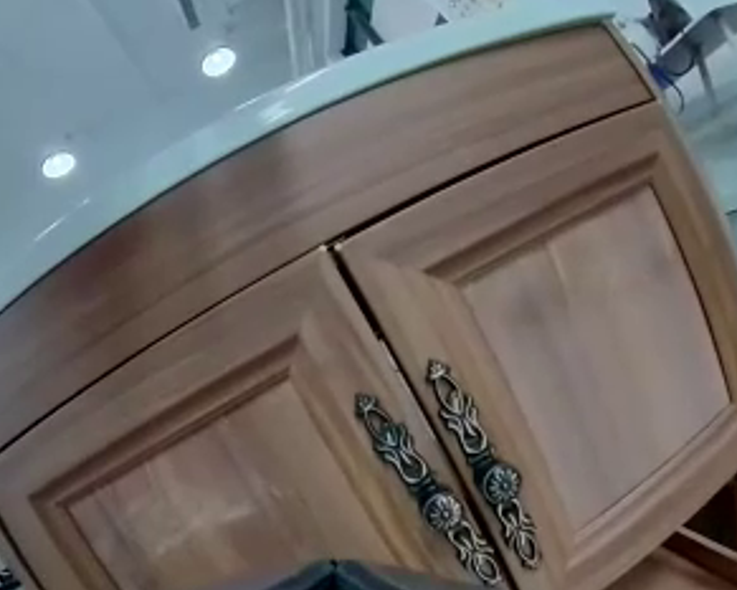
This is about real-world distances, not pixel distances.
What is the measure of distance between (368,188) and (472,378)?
0.387 ft

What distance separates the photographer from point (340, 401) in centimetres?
19.3

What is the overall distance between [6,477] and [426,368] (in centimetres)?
27.0

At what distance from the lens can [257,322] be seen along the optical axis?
0.196 metres

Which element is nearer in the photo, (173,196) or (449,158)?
(173,196)

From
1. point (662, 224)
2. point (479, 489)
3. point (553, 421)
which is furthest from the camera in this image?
point (662, 224)

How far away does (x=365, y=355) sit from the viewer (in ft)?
0.647

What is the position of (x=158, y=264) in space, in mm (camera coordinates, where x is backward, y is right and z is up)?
(-195, -114, 20)

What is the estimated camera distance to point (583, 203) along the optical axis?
0.757 feet

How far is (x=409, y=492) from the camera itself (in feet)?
0.612

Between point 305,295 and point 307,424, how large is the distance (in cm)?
7.0

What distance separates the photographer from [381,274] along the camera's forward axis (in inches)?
8.09

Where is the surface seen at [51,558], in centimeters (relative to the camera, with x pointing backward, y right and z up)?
(-15.7, -20.1, -15.6)

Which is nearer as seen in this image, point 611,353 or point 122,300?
point 122,300

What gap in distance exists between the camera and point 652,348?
0.226 m

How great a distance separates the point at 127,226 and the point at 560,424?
0.911ft

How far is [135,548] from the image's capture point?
6.78 inches

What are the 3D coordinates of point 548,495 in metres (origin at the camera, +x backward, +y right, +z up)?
(-0.198, 0.111, -0.115)

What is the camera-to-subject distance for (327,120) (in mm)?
218

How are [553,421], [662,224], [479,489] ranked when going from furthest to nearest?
[662,224]
[553,421]
[479,489]

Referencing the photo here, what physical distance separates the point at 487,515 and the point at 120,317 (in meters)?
0.234

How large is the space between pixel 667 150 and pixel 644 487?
237 millimetres

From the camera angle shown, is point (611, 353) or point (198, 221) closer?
point (198, 221)
